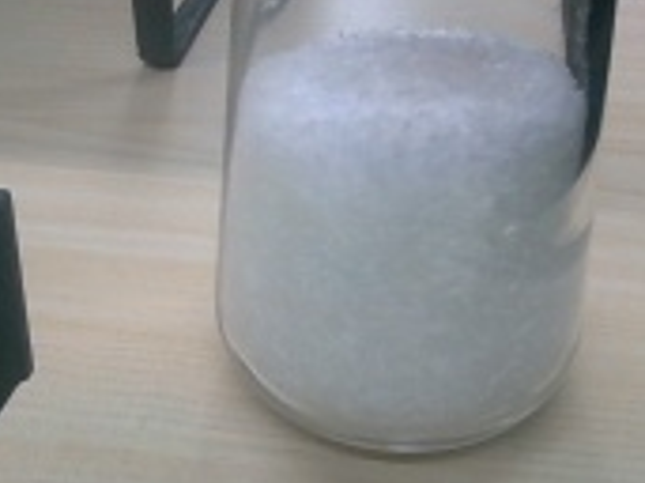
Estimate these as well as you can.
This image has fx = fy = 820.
Q1. Let me know the depth of the surface at 96,186.
A1. 0.221m.

Q2. Give me the depth of the surface at 575,273.
A2. 0.140m.

Q3. Which is closer: the surface at 73,469, the surface at 446,111?
A3. The surface at 446,111.

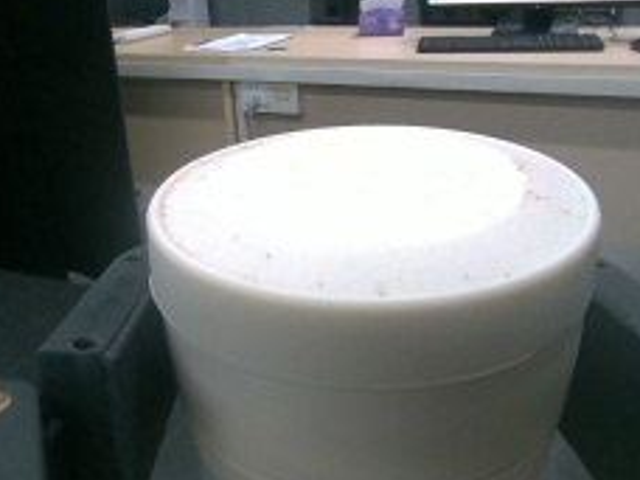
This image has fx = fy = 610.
Q4. Let me know the depth of the surface at 37,88.
A4. 1.444m.

Q5. Give me the depth of the surface at 543,77.
A5. 1.257m.

Q6. Which is closer: the surface at 192,144, the surface at 352,172?
A6. The surface at 352,172.

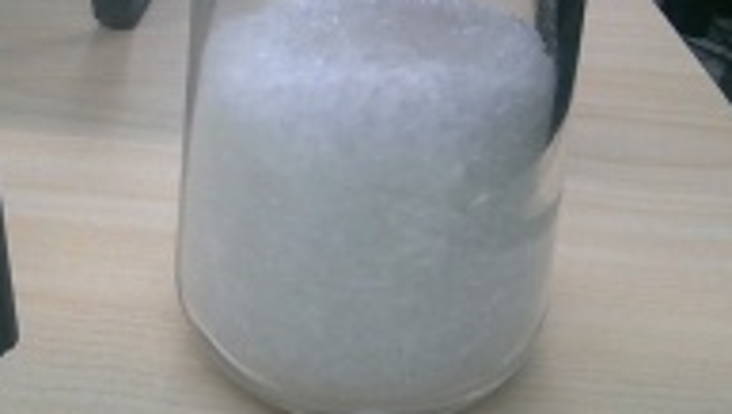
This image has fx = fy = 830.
Q7. Let me know the depth of the surface at 339,165.
A7. 0.115m.

Q8. Give me the depth of the surface at 373,157.
A8. 0.114m.

Q9. Which is closer: the surface at 73,134, the surface at 612,74?
A9. The surface at 73,134.

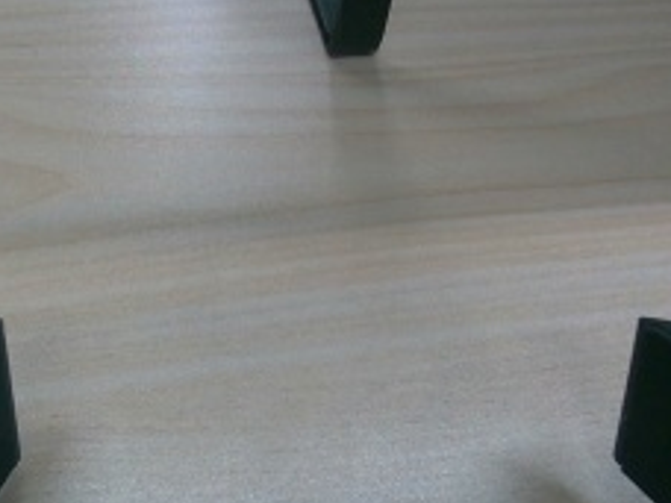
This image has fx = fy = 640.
Q10. Let me know the depth of the surface at 22,33.
A10. 0.140m.

Q11. Give me the depth of the surface at 180,180.
A11. 0.121m.

Q12. Which is closer: the surface at 495,345, the surface at 136,27?
A12. The surface at 495,345.

